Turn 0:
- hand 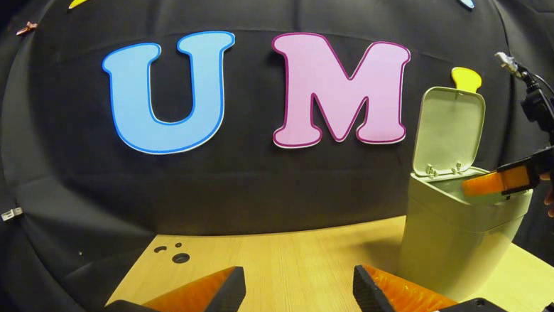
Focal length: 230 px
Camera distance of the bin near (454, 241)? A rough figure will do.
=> Close to 9 in.
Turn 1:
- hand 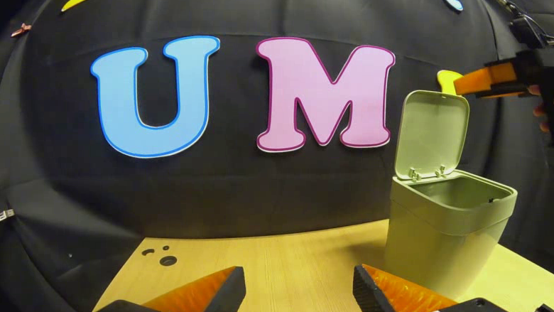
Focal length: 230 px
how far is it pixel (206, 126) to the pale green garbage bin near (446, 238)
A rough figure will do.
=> Best guess: 21 in.
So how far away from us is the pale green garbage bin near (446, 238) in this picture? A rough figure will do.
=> Its depth is about 9 in.
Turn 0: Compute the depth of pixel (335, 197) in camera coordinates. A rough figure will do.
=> Estimated at 24 in.
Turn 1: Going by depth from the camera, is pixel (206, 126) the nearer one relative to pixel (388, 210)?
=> yes
